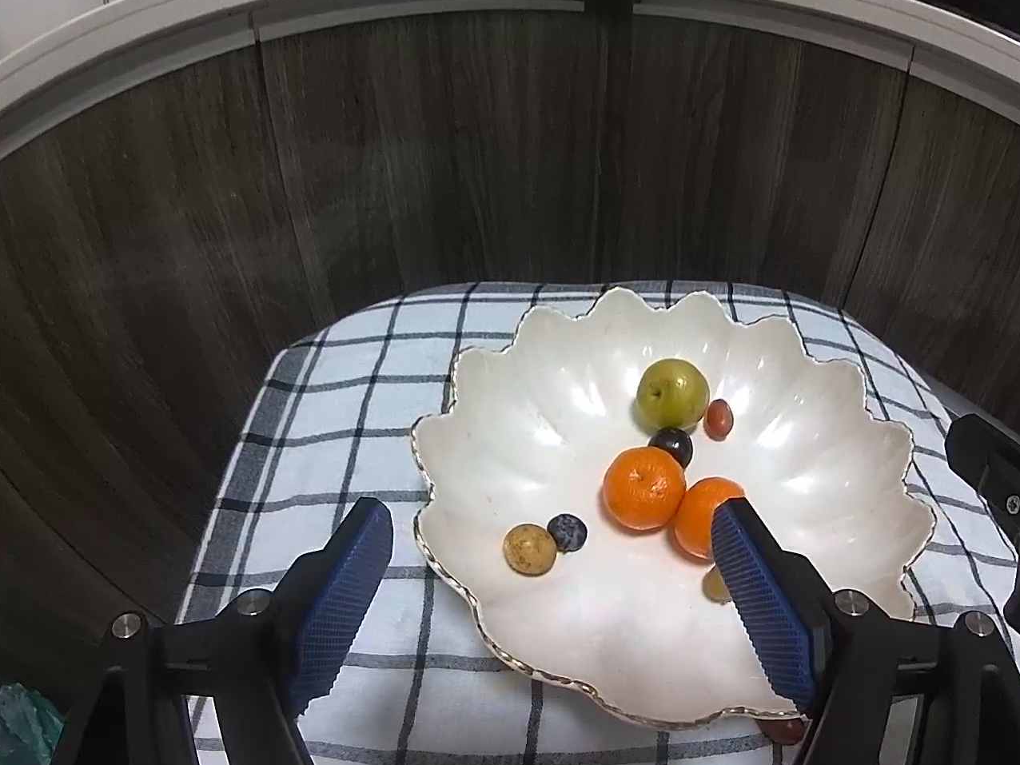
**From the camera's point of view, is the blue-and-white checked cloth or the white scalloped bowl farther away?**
The white scalloped bowl.

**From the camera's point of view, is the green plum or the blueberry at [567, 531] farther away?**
The green plum.

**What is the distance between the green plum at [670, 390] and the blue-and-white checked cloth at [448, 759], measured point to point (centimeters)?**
24.6 cm.

